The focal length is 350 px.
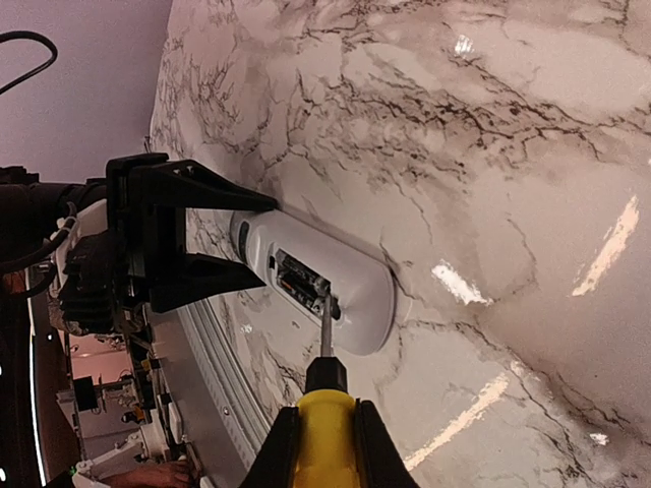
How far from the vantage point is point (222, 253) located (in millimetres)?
315

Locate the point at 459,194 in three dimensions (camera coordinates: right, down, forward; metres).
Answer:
(0.050, -0.016, 0.116)

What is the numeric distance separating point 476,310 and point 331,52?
0.464 feet

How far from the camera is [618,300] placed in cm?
7.2

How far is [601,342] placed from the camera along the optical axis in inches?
3.00

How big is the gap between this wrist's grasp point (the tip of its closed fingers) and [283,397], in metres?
0.163

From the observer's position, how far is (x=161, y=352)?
29.60 inches

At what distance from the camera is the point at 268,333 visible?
0.251 metres

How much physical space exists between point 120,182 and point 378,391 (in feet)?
0.614

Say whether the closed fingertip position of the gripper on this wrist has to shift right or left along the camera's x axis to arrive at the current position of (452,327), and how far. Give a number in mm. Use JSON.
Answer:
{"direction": "right", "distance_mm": 48}

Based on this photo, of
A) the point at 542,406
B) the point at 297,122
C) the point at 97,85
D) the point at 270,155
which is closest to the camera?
the point at 542,406

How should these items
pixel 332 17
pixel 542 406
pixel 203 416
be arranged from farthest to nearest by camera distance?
pixel 203 416 > pixel 332 17 > pixel 542 406

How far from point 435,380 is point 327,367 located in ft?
0.185

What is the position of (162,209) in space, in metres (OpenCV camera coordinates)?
(-0.104, -0.021, 0.219)

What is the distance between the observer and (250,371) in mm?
288

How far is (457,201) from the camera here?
117mm

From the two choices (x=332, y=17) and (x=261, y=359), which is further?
(x=261, y=359)

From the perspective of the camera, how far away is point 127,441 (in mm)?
854

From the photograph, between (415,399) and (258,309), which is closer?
(415,399)

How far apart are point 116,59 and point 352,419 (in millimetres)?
731

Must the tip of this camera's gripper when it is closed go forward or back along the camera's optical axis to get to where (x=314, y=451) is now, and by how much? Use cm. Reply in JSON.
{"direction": "back", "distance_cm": 2.1}

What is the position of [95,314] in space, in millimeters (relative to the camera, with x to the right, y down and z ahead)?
(-94, 31, 126)

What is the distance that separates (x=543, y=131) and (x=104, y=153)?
807 mm

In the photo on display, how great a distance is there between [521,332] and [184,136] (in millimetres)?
417

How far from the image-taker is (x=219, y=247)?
320 mm

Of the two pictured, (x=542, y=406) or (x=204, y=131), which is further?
(x=204, y=131)

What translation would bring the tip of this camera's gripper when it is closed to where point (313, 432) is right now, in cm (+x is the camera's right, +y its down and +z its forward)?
(-0.3, -0.4, -1.6)
